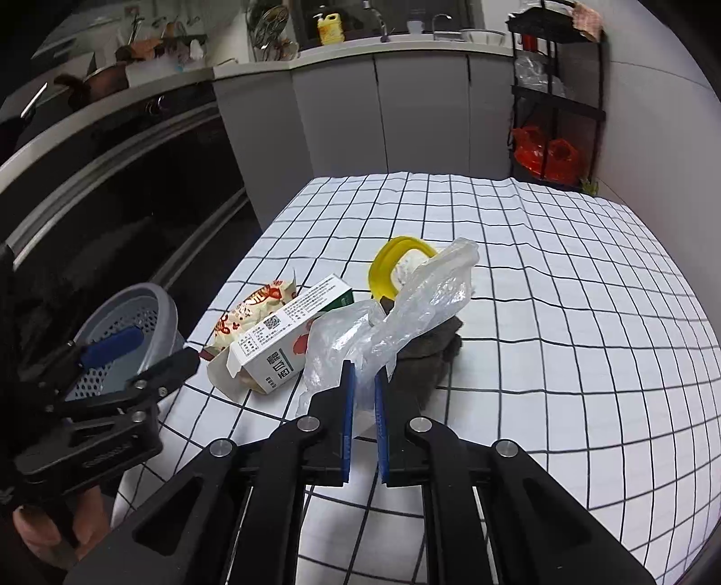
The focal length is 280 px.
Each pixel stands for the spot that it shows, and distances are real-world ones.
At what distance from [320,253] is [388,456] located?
0.294m

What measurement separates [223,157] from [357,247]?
60.3 cm

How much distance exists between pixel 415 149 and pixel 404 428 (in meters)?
1.186

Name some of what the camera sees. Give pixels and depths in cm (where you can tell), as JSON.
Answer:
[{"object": "yellow-rimmed lid", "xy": [384, 264], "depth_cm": 23.4}, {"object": "dark grey cloth", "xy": [433, 350], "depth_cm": 17.0}, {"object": "crumpled clear plastic bag", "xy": [406, 316]}]

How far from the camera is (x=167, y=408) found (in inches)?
8.06

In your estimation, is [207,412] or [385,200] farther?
[385,200]

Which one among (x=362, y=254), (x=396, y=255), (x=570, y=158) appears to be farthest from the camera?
(x=570, y=158)

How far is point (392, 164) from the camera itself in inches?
42.96

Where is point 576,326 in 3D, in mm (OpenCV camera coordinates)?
(203, 19, 205)

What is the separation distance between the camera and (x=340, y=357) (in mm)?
145

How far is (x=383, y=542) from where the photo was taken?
0.405 ft

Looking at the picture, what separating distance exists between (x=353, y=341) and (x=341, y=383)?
4.6 centimetres

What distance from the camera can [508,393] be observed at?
17.9 cm

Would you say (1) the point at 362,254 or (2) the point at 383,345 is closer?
(2) the point at 383,345

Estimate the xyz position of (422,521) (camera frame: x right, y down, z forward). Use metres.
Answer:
(0.038, 0.133, 0.130)

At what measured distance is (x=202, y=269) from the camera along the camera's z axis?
63.4cm

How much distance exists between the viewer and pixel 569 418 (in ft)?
0.498

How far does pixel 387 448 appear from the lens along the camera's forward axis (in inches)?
2.78
